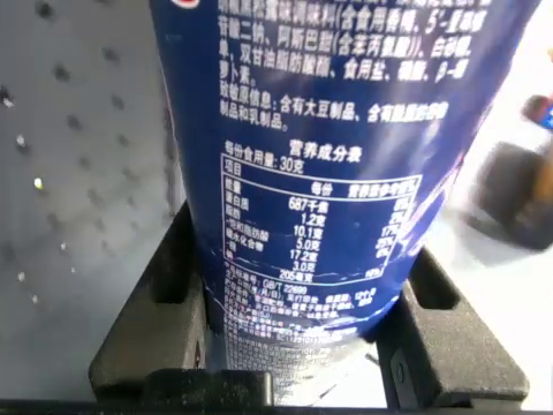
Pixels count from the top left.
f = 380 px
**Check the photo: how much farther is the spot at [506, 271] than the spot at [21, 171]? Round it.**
Approximately 0.16 m

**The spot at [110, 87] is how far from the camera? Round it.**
Approximately 0.17 m

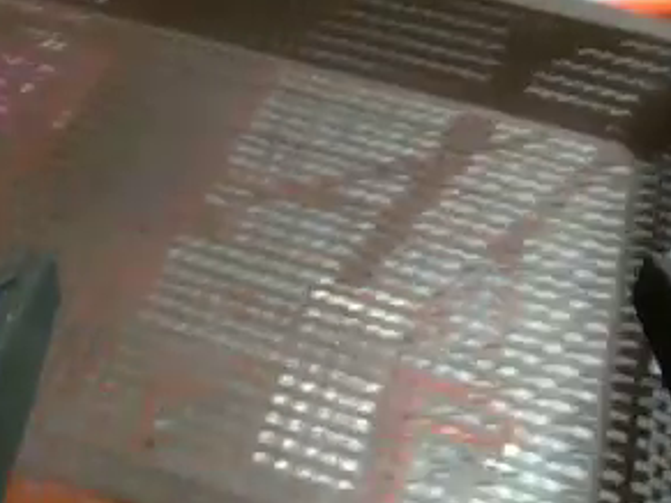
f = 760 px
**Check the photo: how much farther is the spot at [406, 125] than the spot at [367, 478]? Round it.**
Approximately 0.12 m

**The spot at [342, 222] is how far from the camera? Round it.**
Approximately 0.45 m

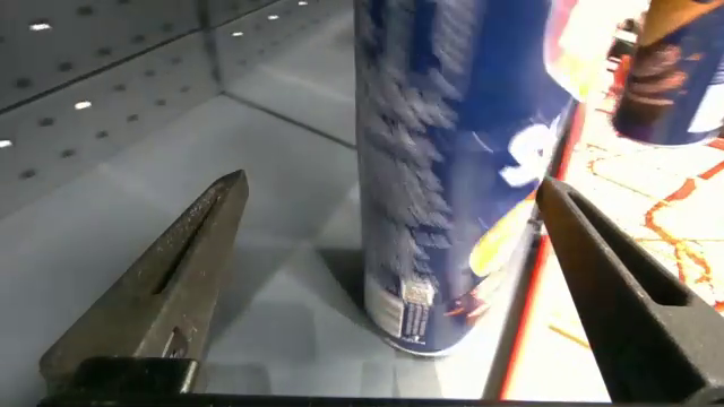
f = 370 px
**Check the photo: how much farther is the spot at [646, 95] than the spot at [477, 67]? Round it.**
Approximately 0.18 m

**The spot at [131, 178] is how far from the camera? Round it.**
Approximately 0.23 m

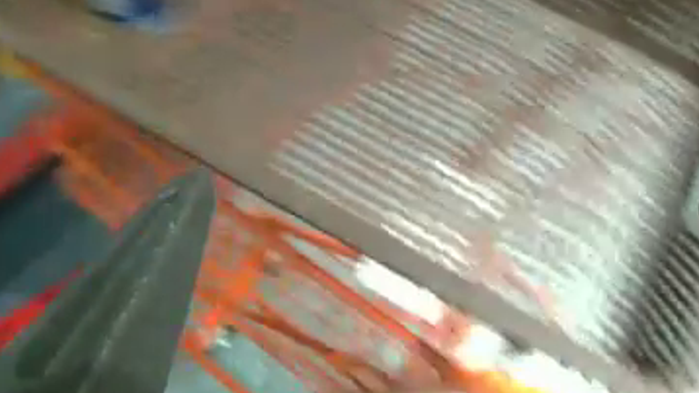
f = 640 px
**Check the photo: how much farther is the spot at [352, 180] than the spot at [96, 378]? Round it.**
Approximately 0.35 m

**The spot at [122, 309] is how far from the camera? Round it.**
Approximately 0.09 m

